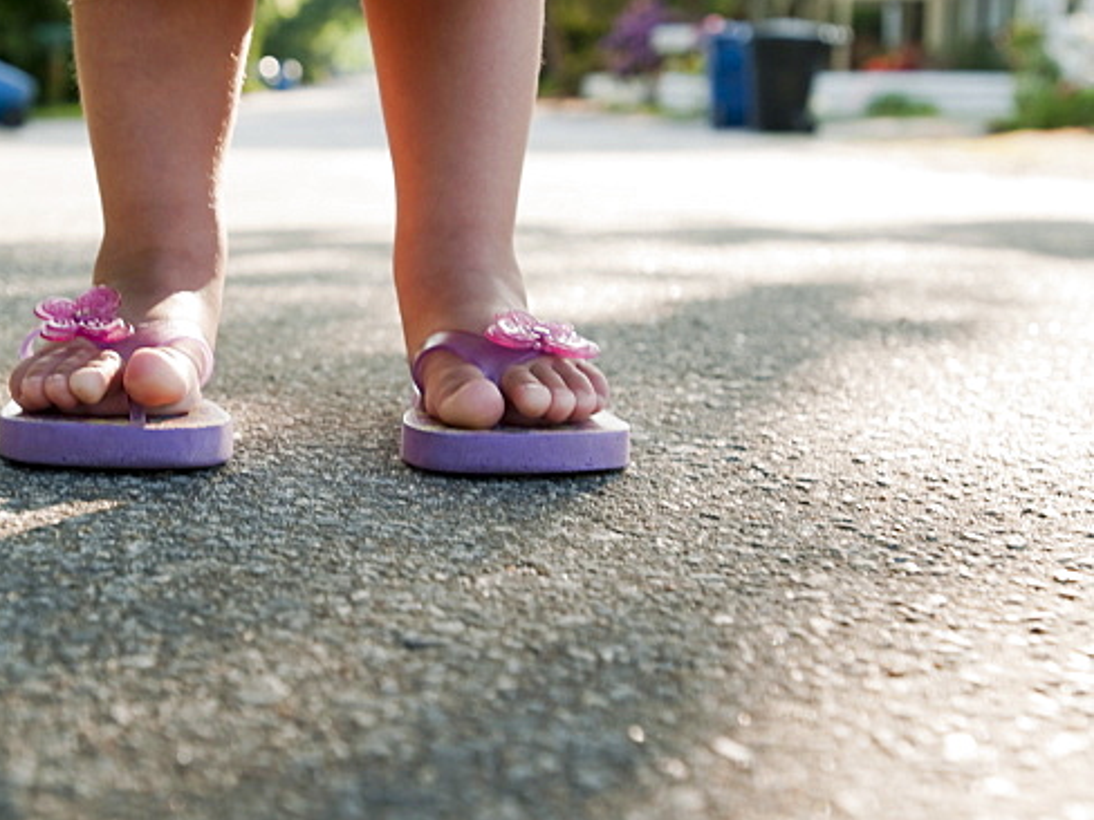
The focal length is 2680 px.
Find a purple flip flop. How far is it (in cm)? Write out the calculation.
Pixel: (115, 431)
Endpoints: (23, 357), (232, 442)
Apparent size = √((232 − 23)² + (442 − 357)²) = 226 px
Physical size ≈ 7.5 cm
Depth = focal length × physical size / apparent size = 2680 × 7.5 / 226 = 88.9 cm
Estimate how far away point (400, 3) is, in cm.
99.9
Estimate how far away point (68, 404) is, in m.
0.906
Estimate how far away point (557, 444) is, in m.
0.900
